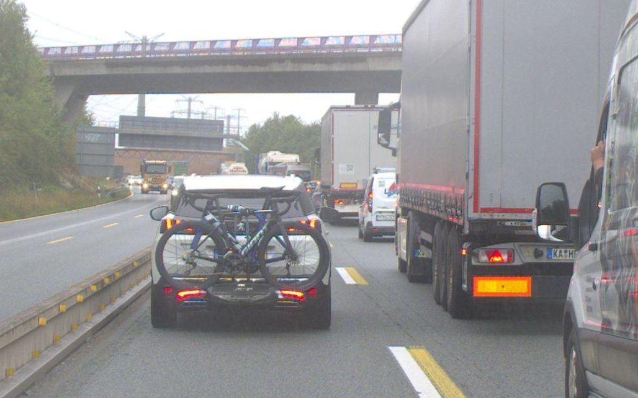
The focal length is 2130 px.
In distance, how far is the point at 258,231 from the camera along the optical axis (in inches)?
808

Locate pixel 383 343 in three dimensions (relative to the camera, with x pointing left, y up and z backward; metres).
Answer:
(-0.61, -1.36, -20.08)

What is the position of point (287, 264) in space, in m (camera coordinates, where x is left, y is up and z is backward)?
(0.30, -0.62, -20.32)

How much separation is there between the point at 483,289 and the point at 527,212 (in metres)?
0.86

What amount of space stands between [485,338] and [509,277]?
2.26ft

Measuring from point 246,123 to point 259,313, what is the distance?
71.3 inches

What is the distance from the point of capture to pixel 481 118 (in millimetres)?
20749

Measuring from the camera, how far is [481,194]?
68.3 ft

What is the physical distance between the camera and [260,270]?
19.9 meters

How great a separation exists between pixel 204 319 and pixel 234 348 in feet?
2.33

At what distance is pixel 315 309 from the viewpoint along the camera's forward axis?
20.0 m

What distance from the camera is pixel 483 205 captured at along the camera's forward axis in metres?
20.7

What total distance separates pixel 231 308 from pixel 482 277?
2409 mm

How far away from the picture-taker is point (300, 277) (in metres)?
20.6

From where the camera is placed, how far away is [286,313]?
21002 mm

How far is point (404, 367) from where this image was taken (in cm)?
1744

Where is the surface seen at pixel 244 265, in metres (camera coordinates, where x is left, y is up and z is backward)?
(0.70, -0.62, -19.96)
